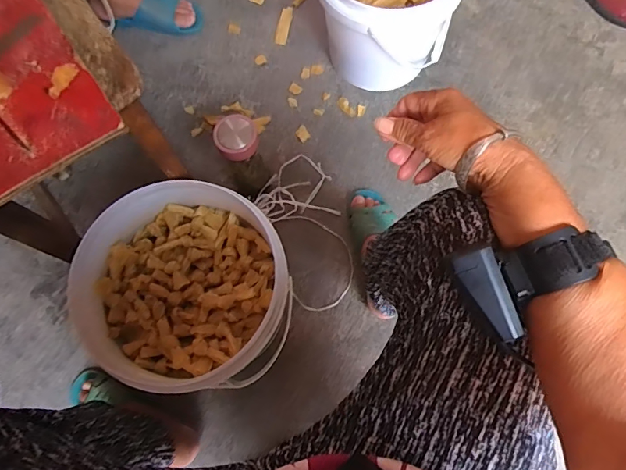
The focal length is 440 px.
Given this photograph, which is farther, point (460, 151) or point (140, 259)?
point (140, 259)

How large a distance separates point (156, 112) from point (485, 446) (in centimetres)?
80.9

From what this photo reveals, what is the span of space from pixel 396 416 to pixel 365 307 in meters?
0.390

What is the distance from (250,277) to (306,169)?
12.33 inches

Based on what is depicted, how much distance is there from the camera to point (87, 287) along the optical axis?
0.556m

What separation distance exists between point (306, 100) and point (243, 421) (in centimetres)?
61.4

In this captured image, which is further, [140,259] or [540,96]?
[540,96]

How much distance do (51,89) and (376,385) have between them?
39.4 centimetres

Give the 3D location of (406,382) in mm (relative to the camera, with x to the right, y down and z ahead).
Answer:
(79, 124, 371)

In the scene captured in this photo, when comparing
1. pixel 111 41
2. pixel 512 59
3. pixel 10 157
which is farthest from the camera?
pixel 512 59

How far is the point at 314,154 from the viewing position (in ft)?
2.819

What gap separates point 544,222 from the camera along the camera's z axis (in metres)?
0.288

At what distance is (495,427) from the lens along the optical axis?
1.138 ft

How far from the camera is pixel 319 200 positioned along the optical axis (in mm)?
826

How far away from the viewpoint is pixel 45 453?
0.378 meters

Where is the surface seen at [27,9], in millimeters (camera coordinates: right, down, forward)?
(-281, -222, 432)

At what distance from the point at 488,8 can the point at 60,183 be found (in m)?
0.953

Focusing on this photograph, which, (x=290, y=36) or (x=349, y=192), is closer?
(x=349, y=192)

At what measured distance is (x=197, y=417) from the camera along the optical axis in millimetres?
700

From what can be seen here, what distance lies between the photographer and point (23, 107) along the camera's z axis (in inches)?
15.26

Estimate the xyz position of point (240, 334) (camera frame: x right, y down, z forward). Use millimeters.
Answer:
(-99, 135, 593)

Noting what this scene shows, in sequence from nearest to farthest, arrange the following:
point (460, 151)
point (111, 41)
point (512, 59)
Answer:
point (460, 151) → point (111, 41) → point (512, 59)

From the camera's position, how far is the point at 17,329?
75.7 centimetres
